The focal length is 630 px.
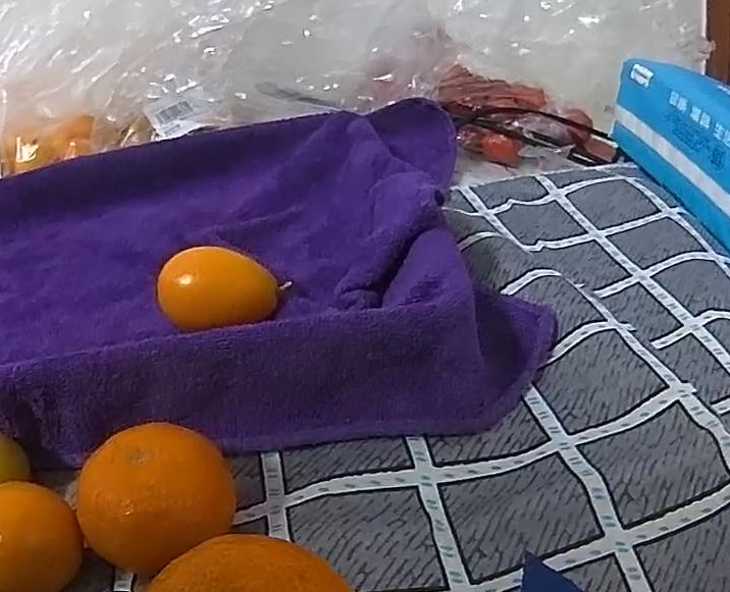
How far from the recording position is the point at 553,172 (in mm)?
346

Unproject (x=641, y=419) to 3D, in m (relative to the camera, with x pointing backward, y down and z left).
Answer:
(-0.172, 0.032, -0.083)

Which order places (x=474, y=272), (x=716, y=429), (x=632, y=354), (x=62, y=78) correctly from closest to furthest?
(x=716, y=429) → (x=632, y=354) → (x=474, y=272) → (x=62, y=78)

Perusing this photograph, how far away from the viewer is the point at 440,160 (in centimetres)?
34.5

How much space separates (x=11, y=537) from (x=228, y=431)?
6.8 cm

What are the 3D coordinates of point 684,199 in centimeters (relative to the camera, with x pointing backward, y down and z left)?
(-29.4, -5.8, -16.5)

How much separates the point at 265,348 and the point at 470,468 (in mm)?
65

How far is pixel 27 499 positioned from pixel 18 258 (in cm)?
20.7

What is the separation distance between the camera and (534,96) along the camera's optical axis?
0.401 m

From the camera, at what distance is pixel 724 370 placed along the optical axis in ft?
0.631

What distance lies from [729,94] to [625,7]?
6.01 inches

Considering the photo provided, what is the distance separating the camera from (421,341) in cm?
17.1

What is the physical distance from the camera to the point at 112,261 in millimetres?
279

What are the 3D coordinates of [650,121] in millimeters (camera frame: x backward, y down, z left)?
(-315, -103, -159)

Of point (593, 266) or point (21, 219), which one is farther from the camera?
point (21, 219)

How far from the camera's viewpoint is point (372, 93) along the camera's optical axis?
1.246 ft

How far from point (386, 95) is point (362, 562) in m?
0.304

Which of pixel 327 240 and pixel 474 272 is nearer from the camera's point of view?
pixel 474 272

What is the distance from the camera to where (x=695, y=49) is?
40.8 centimetres

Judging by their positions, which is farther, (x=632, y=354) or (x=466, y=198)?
(x=466, y=198)

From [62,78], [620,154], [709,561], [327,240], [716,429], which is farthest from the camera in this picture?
[62,78]

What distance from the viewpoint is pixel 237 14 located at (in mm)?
364

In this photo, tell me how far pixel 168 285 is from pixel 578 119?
0.309m
